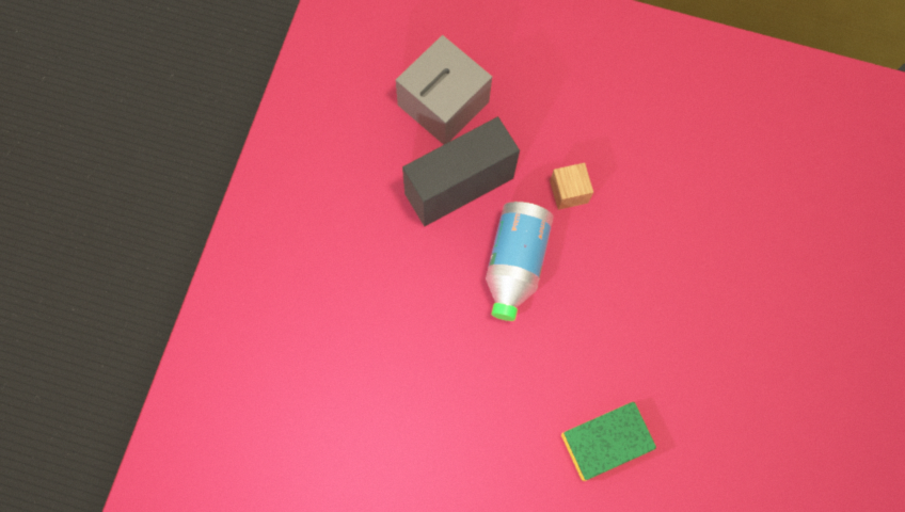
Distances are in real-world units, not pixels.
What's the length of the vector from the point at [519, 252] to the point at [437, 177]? approximately 13.5cm
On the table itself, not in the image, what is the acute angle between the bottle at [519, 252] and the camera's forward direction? approximately 11°
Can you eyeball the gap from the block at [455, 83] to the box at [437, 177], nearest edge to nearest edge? approximately 3.3cm
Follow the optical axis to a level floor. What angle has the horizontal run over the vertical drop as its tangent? approximately 16°
